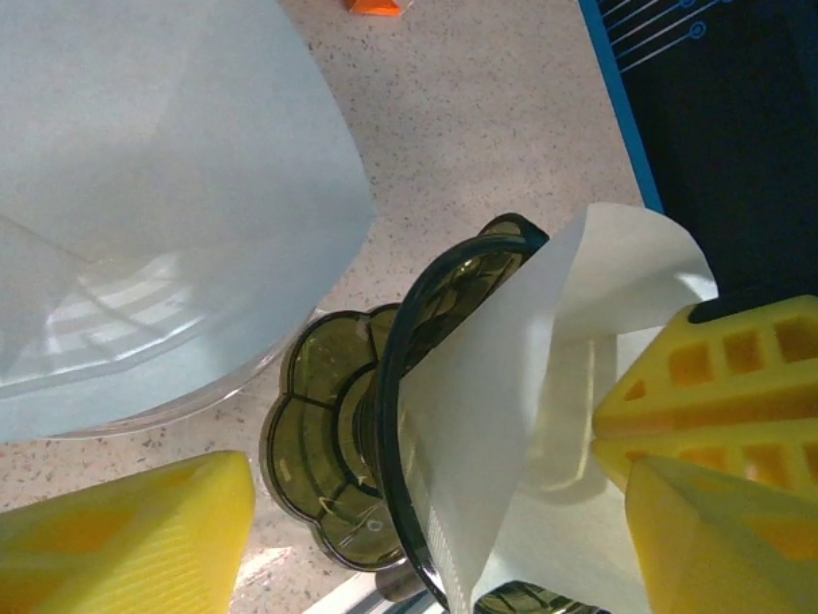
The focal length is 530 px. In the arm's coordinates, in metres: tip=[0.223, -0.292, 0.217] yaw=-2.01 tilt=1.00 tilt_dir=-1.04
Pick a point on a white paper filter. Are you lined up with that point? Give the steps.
White paper filter: pixel (495, 502)
Spot straight below the gripper: (372, 476)
Gap right in the picture ≈ 0.015 m
Gap up in the picture ≈ -0.004 m
Picture right, in the arm's axes = (cos(yaw), sin(yaw)) = (cos(-2.01), sin(-2.01)) = (-0.425, -0.905)
Picture up, in the arm's axes = (-sin(yaw), cos(yaw)) = (0.905, -0.425)
Move = gap right * picture right + gap up * picture up = 0.015 * (-0.425, -0.905) + (-0.004) * (0.905, -0.425) = (-0.010, -0.012) m
Goal = tip + move = (0.223, -0.292) + (-0.010, -0.012) = (0.213, -0.304) m
Length of the move = sqrt((-0.010)^2 + (-0.012)^2) = 0.016 m
Lined up (within 0.02 m)? 0.016 < 0.02, so yes
